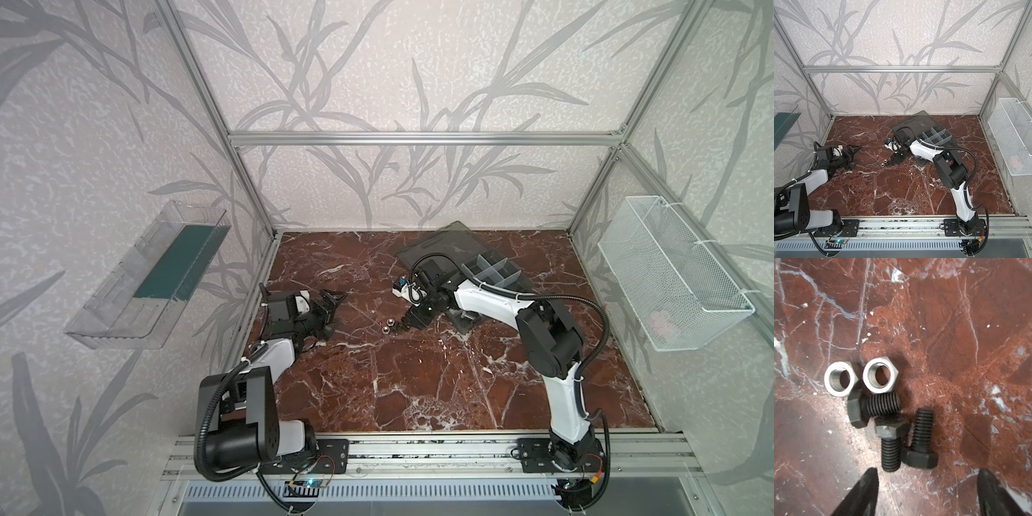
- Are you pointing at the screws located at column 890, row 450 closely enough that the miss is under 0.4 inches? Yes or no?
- No
